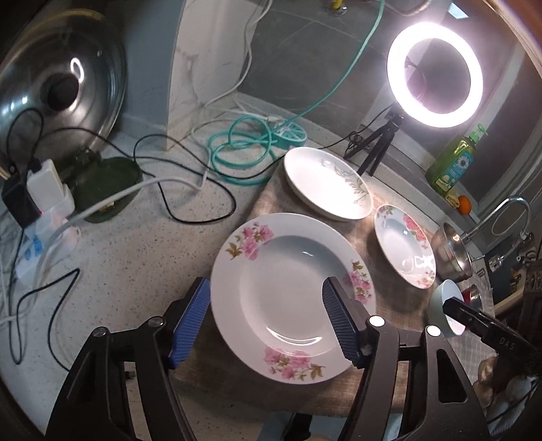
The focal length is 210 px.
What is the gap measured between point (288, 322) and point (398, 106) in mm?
488

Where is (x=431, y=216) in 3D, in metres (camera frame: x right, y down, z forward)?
(0.565, -0.030, 0.556)

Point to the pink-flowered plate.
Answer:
[293,295]

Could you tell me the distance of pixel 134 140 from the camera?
34.6 centimetres

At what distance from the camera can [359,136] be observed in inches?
19.87

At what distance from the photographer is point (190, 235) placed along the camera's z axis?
274mm

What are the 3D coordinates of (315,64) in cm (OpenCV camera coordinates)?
(12.2, -40.5, 40.4)

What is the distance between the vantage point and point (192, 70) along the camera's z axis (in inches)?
11.42

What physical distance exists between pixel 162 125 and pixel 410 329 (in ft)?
1.891

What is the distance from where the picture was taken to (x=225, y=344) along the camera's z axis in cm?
18.4

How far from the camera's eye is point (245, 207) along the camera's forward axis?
333mm

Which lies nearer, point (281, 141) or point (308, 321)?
point (308, 321)

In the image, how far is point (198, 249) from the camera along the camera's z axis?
0.267 meters

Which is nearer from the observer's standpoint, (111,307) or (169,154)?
(111,307)

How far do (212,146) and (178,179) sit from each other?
123mm

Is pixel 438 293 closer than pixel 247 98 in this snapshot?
Yes

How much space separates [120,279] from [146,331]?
0.655 feet

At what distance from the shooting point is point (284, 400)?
0.164 m
